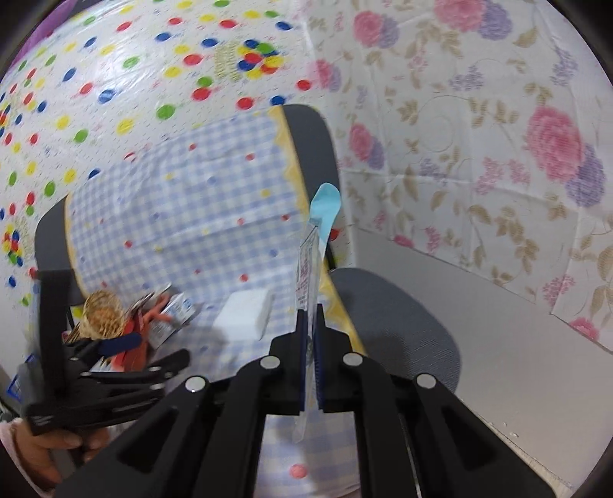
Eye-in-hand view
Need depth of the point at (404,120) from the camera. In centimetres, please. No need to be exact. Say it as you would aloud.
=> forty-two centimetres
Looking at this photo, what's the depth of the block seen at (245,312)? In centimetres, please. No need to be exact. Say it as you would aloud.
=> thirty-three centimetres
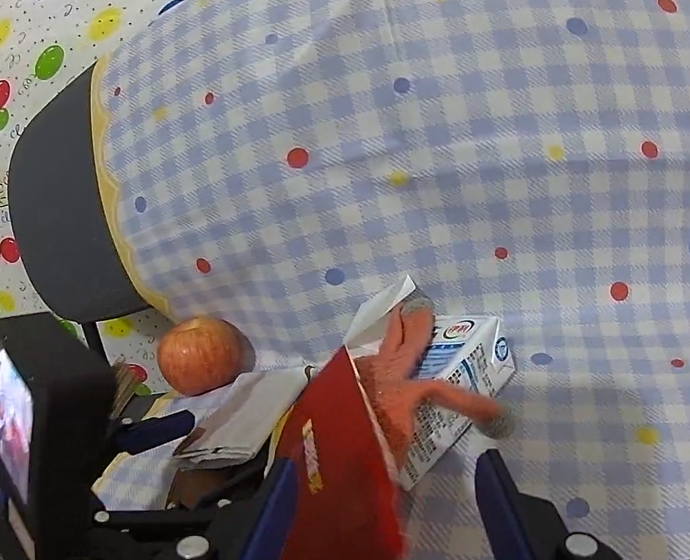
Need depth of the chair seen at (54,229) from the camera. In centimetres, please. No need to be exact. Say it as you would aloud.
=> thirty-nine centimetres
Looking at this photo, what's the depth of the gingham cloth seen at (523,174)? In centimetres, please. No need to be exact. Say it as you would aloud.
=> twenty-seven centimetres
